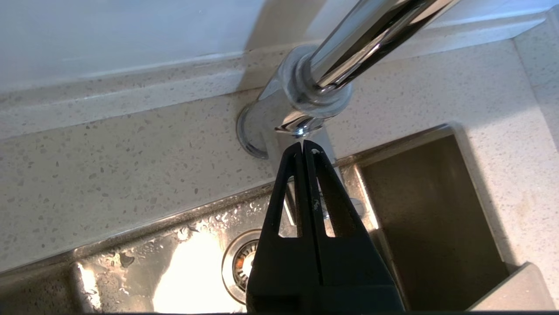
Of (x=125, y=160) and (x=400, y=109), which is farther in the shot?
(x=400, y=109)

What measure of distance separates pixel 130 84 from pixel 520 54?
490mm

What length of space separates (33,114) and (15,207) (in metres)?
0.074

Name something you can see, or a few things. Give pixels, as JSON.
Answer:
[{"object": "faucet", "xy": [314, 82]}]

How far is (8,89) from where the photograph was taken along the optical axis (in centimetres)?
19.7

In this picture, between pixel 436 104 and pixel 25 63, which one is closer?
pixel 25 63

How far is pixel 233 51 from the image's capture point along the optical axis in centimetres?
24.5

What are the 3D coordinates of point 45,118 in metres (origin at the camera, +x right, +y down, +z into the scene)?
(-0.189, -0.035, 0.225)

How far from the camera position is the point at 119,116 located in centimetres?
25.4

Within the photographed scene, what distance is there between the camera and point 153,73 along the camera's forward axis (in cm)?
22.4

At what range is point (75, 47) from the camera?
18.5 cm

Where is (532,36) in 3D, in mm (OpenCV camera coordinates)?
(334, -168, 378)

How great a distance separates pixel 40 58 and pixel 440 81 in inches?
16.58

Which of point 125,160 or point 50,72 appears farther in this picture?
point 125,160

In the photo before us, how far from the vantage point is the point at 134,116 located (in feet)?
0.848

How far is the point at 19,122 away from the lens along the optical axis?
220mm

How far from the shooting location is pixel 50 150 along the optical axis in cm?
23.5

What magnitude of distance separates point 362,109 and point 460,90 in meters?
0.167
